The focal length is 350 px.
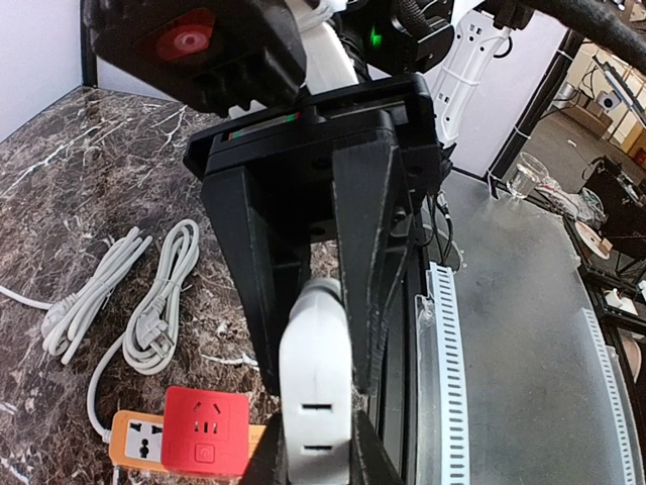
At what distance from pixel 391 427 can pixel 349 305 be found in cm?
28.9

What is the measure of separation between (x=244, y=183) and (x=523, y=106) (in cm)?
73.3

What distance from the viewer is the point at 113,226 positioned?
40.2cm

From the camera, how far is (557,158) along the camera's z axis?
333.4cm

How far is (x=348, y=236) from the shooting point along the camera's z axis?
10.2cm

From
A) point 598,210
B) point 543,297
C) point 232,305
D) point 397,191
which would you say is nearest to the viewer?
point 397,191

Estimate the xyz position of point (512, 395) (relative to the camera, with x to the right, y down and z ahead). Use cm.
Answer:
(26.0, 19.9, 37.6)

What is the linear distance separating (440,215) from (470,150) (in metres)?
0.245

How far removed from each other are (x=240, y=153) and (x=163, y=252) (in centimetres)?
28.9

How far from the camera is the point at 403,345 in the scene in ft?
1.322

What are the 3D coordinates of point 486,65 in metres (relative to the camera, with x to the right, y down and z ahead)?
(0.221, -0.230, 0.368)

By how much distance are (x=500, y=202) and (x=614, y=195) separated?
3089 millimetres

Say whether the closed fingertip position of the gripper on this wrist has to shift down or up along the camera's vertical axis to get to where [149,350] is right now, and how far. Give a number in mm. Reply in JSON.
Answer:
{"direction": "down", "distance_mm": 49}

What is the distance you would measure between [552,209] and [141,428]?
981mm

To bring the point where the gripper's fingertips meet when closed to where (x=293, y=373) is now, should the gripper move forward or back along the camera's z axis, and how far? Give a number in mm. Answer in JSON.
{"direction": "back", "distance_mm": 17}

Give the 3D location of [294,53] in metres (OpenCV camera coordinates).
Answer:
(-0.005, -0.052, 0.085)

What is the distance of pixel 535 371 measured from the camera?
41.2cm

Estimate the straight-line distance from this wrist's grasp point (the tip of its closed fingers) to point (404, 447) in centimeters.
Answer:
28.4

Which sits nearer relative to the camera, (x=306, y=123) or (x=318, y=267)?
(x=306, y=123)

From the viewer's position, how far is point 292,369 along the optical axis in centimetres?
7.5

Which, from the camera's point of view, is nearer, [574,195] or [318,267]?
[318,267]

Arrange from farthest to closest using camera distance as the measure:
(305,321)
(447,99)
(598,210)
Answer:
(598,210) → (447,99) → (305,321)

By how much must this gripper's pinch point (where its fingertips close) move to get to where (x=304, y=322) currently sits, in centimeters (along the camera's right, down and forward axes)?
(-0.5, -3.6, -1.2)

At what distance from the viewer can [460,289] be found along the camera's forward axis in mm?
484

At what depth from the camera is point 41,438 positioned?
0.708 ft

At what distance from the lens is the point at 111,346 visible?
0.301 m

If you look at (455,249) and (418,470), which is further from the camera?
(455,249)
